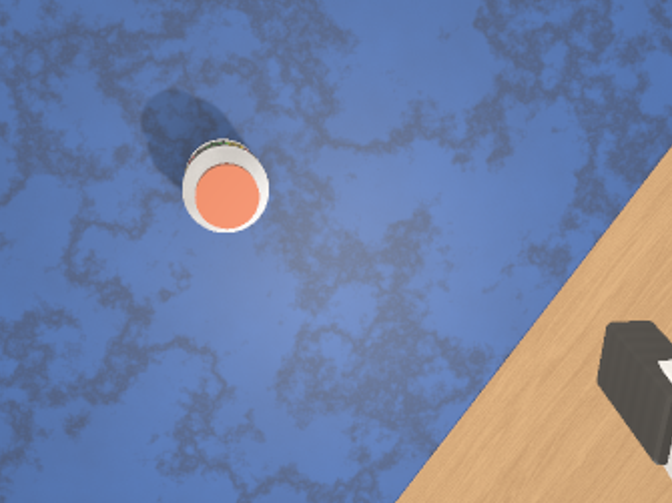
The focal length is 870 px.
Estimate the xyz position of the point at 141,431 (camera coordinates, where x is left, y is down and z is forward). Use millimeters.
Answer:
(115, 107, 511)

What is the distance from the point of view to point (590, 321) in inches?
49.44

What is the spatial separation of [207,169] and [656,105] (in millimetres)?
272

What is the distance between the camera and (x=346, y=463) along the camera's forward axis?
53.4 centimetres

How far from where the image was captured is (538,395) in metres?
1.26

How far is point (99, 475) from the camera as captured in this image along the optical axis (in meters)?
0.51

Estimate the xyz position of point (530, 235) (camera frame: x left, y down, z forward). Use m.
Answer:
(-0.112, -0.010, 0.525)

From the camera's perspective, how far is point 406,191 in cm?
50.9

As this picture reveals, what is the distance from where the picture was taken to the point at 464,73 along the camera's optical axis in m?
0.50

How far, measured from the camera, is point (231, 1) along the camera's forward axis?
1.555 ft

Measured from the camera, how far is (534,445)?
1.28m
